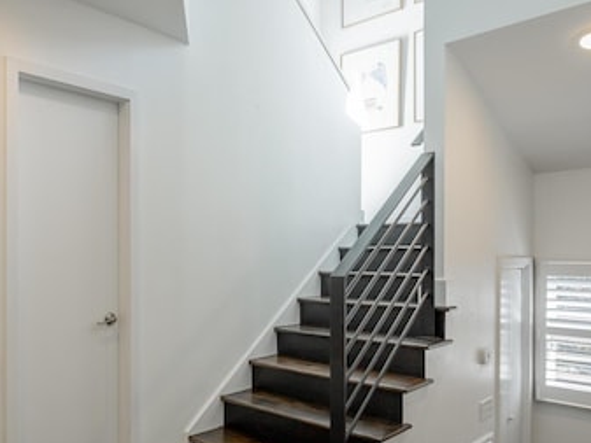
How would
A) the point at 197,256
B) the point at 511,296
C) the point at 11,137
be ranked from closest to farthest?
the point at 11,137, the point at 197,256, the point at 511,296

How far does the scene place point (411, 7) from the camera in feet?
16.1

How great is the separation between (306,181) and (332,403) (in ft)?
6.46

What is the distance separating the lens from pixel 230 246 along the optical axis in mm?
3186

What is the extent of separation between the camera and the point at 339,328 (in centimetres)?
225

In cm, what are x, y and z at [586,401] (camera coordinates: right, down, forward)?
(208, 134, 413)

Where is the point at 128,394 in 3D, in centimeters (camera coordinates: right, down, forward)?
(-86, 89, 251)

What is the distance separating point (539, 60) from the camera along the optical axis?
317 cm

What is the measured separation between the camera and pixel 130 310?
2540 mm

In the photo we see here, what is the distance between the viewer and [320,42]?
413cm

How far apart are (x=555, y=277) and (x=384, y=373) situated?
2.20 metres

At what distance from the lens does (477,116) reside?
349cm

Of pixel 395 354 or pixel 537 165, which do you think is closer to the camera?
pixel 395 354

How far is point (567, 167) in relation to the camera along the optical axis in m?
4.37

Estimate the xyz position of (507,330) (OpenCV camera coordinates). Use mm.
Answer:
(1426, 771, 3861)

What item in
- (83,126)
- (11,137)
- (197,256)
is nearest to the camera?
(11,137)

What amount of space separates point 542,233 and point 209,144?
111 inches

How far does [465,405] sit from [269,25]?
2702mm

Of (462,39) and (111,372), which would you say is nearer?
(111,372)

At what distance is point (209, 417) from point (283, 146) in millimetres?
1869

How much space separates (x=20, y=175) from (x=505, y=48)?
257 cm

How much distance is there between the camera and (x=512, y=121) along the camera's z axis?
3.79 meters

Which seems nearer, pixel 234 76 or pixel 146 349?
pixel 146 349
